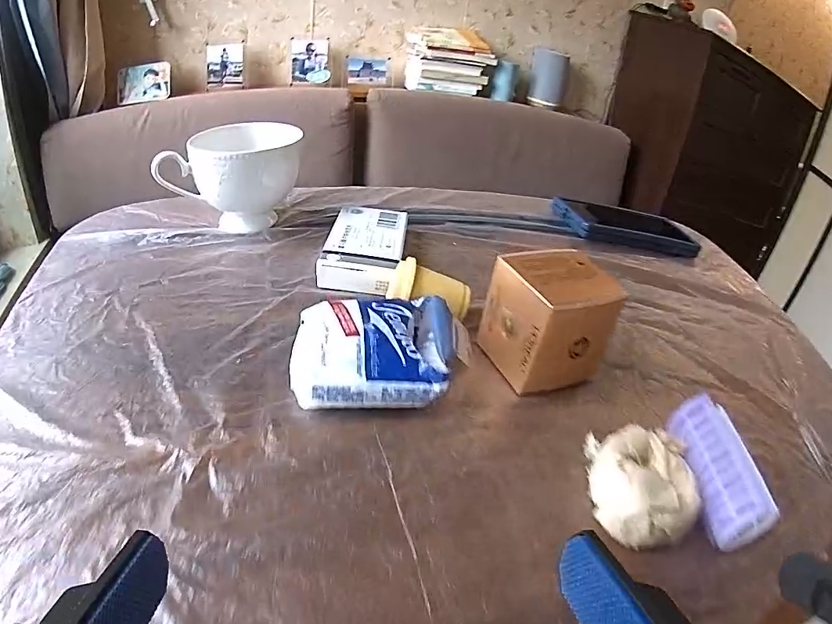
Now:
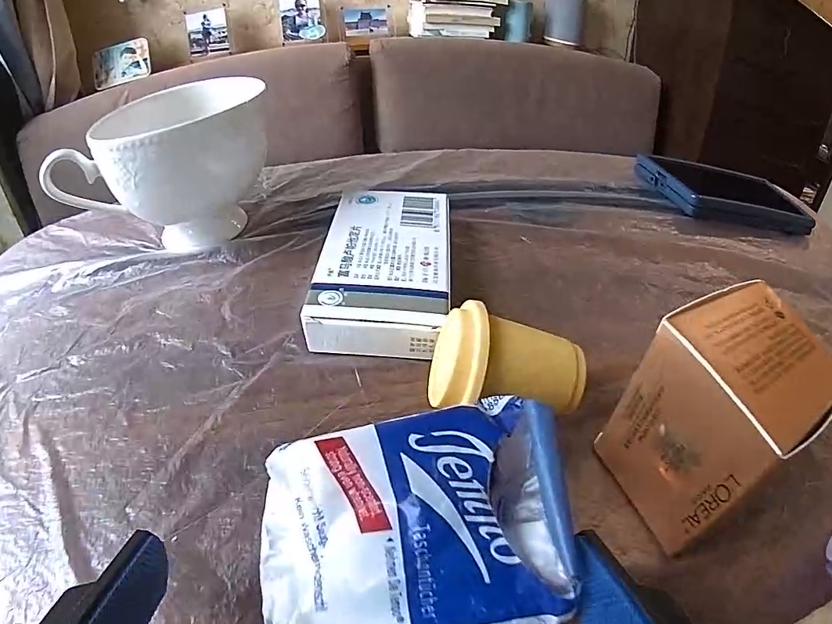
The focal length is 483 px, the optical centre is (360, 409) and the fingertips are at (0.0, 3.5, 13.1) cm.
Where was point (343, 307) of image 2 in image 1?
[341, 261]
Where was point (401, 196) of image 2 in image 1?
[378, 211]
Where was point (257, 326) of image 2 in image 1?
[287, 273]
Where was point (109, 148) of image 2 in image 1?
[213, 156]
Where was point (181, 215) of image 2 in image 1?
[242, 207]
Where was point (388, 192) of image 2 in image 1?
[370, 209]
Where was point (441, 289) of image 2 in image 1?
[396, 259]
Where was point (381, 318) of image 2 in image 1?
[361, 268]
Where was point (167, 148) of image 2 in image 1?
[244, 163]
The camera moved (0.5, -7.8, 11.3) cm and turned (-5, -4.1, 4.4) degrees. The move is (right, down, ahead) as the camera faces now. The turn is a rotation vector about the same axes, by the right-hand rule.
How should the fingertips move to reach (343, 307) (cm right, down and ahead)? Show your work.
Same point in image 1: (341, 261)
Lens distortion: too large to triangulate
Depth ≈ 15.9 cm
Right of the camera = (x - centre x) * depth / focal length = (343 - 360) * 15.9 / 483 = -0.6 cm
Down from the camera = (y - centre y) * depth / focal length = (307 - 409) * 15.9 / 483 = -3.4 cm
From the fingertips = (right, down, depth) - fingertips = (-0.6, -3.4, 15.9) - (0.0, 3.5, 13.1) = (-0.6, -6.9, 2.8) cm
Between the fingers? no
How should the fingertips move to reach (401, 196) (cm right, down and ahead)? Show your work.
Same point in image 1: (378, 211)
Lens distortion: too large to triangulate
Depth ≈ 20.6 cm
Right of the camera ≈ 1.9 cm
Down from the camera ≈ -9.8 cm
From the fingertips = (right, down, depth) - fingertips = (1.9, -9.8, 20.6) - (0.0, 3.5, 13.1) = (1.9, -13.3, 7.5) cm
Between the fingers? no
